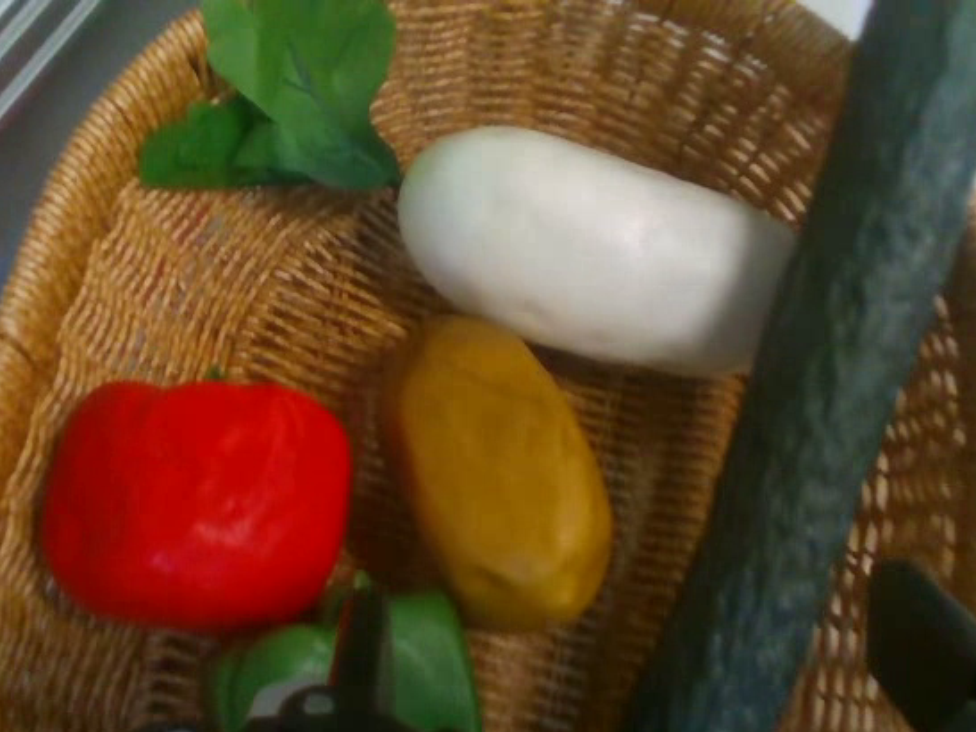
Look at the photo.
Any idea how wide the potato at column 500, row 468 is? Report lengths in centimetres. Around 4.9 centimetres
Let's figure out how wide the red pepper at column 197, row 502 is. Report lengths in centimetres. Around 7.7 centimetres
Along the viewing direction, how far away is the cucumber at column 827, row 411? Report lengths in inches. Around 10.5 inches
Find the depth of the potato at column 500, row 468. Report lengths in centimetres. Around 27.6 centimetres
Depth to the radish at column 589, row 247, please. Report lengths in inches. Around 11.9 inches
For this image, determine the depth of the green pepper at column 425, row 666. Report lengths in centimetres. Around 26.7 centimetres
